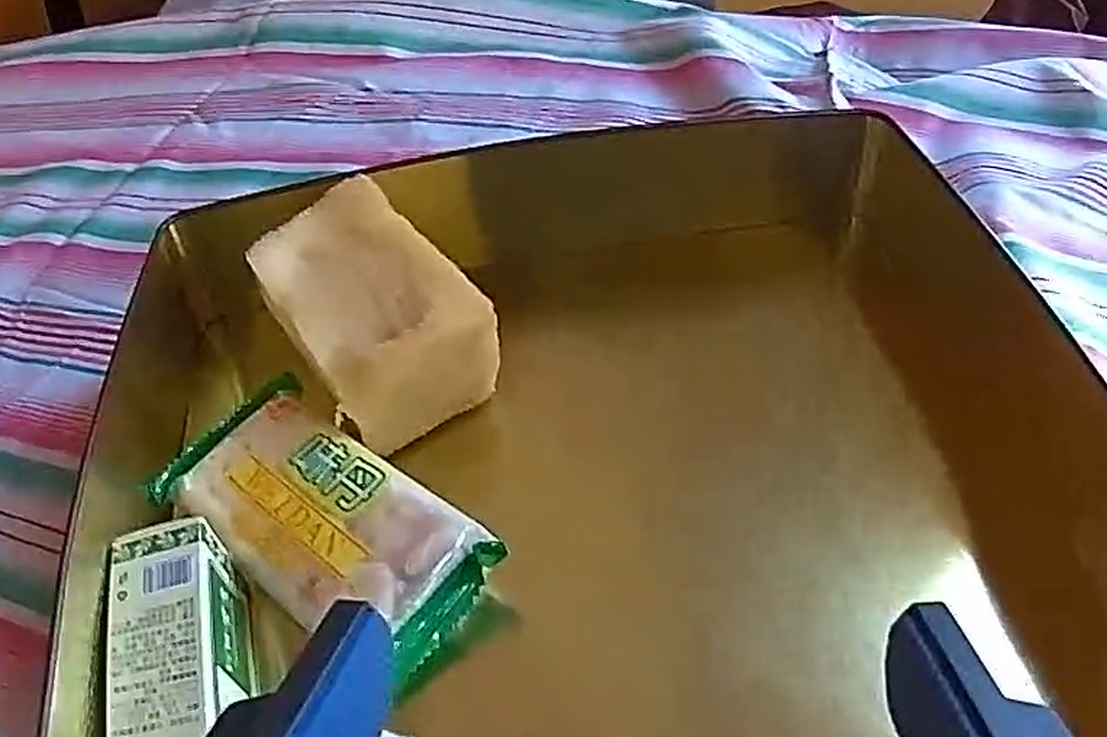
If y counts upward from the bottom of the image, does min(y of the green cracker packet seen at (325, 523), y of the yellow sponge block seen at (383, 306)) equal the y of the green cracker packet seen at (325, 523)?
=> Yes
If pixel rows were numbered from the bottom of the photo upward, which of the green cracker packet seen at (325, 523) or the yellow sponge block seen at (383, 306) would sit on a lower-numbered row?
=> The green cracker packet
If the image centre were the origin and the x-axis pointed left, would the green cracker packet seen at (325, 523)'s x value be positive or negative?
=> Positive
